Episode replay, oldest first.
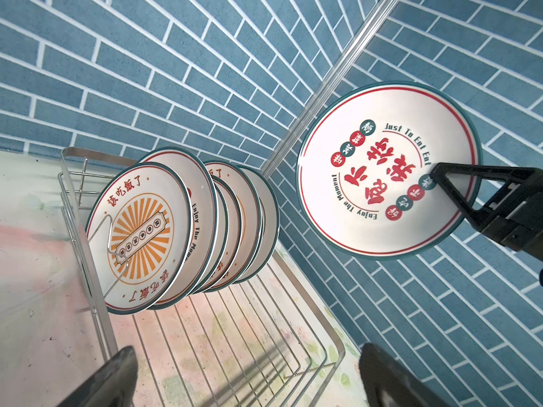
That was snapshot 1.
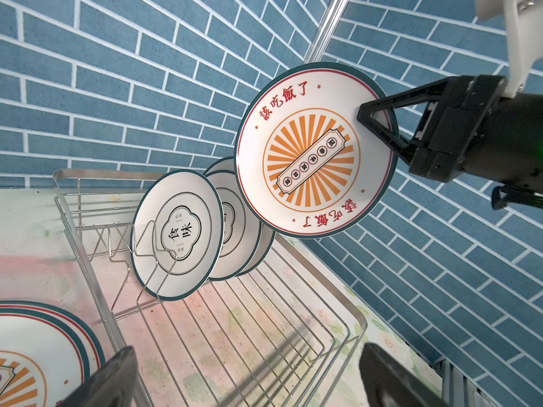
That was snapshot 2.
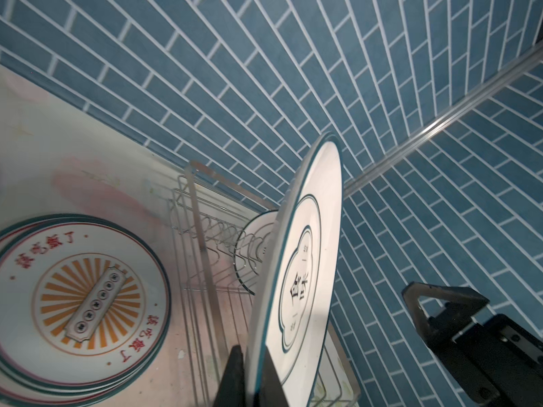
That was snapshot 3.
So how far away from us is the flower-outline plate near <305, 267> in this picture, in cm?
15.2
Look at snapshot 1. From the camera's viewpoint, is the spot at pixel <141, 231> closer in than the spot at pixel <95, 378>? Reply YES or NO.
NO.
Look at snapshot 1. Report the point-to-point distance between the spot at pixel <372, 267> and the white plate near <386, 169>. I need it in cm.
46.0
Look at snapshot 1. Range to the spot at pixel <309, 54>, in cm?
65.1
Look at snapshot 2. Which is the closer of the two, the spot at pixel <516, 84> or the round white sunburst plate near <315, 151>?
spot at pixel <516, 84>
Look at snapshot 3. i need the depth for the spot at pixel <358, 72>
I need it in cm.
58.7
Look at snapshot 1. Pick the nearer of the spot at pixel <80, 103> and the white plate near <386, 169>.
white plate near <386, 169>
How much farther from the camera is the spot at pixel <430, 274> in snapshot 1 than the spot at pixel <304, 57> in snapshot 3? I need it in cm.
8.3
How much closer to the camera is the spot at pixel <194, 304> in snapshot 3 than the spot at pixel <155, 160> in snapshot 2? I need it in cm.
20.3
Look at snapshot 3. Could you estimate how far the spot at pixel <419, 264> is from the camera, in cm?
70.3
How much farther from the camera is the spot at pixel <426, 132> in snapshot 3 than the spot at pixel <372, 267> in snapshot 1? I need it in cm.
13.4
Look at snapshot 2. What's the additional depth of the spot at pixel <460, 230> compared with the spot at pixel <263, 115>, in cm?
29.9
